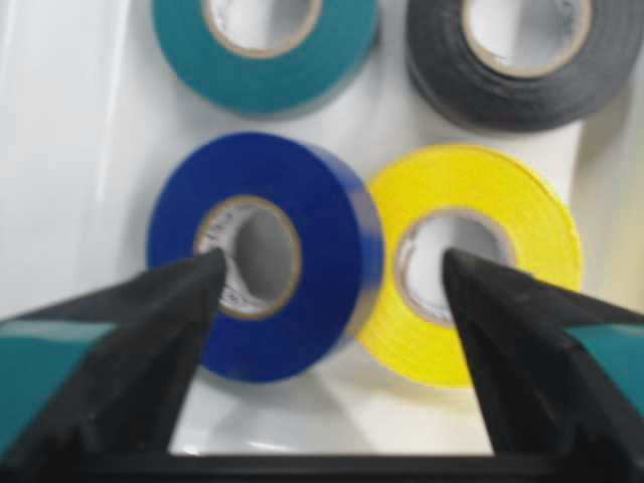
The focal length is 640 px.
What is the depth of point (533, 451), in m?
0.118
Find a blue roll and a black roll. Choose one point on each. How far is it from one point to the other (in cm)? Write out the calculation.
Blue roll: pixel (267, 342), depth ≈ 18.6 cm
Black roll: pixel (477, 96), depth ≈ 19.1 cm
Gap in the image plane ≈ 9.6 cm
Depth gap = 19.1 - 18.6 = 0.5 cm
Total distance = sqrt(gap in the image plane^2 + depth gap^2) = sqrt(9.6^2 + 0.5^2) = 9.6 cm
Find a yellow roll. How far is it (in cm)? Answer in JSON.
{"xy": [479, 181], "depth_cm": 19.1}
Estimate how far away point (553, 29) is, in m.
0.204
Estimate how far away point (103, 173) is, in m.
0.223
